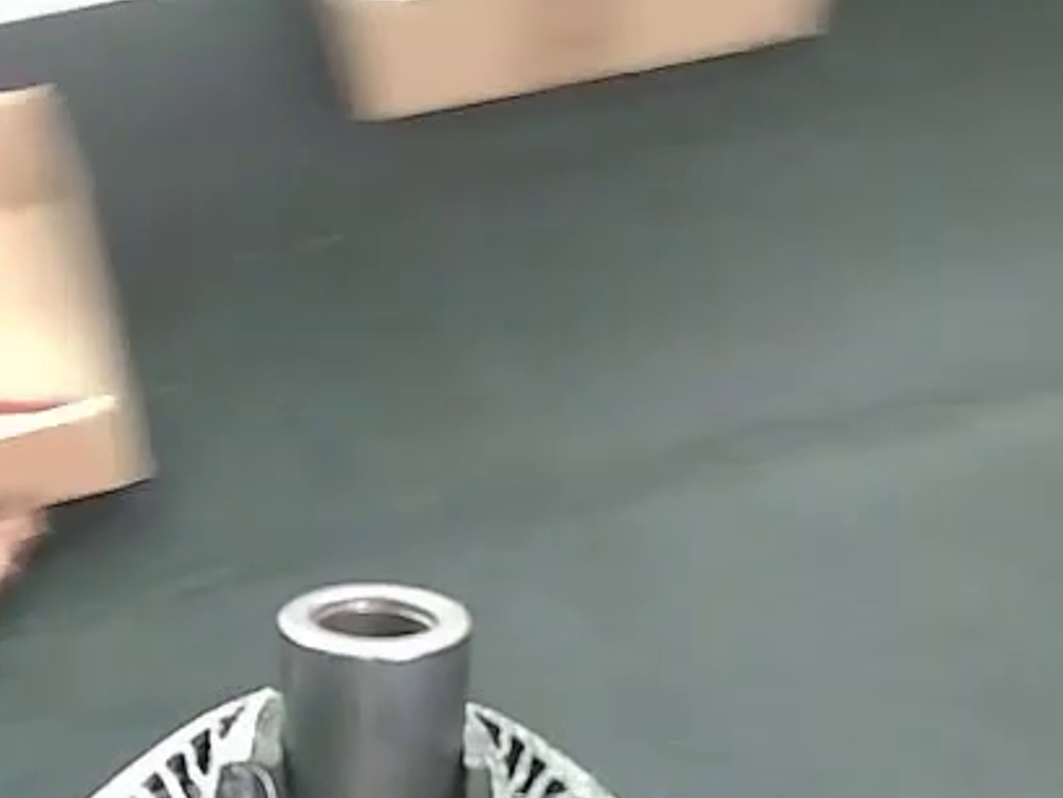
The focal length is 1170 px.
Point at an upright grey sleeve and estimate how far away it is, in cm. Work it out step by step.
Position in the image: (378, 781)
Edges: (282, 781), (467, 783)
Apparent size = sqrt((467 - 282)^2 + (783 - 781)^2) = 185 px
Real size: about 1.9 cm
Depth = focal length * real size / apparent size = 1170 * 1.9 / 185 = 12.0 cm
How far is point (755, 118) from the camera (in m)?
0.478
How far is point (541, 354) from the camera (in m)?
0.409
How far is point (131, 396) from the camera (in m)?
0.406
